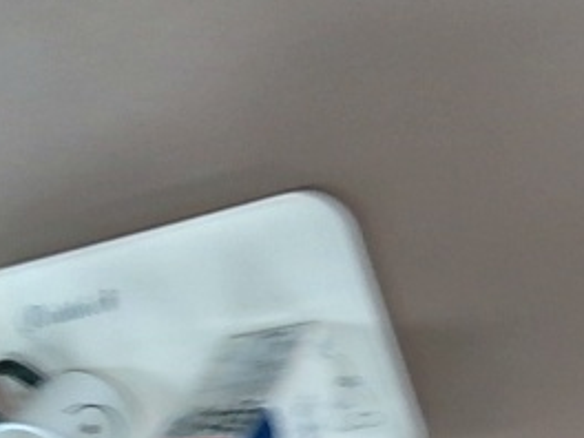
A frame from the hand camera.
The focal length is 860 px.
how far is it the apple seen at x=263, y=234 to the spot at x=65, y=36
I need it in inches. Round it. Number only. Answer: Apple not found.
